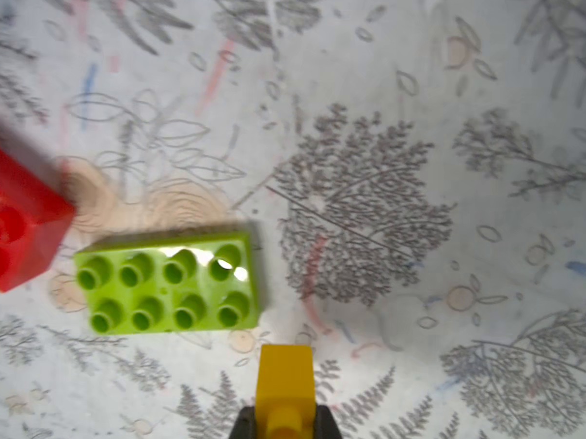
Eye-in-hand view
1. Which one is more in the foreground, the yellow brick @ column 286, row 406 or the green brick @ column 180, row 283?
the yellow brick
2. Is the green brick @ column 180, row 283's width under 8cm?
yes
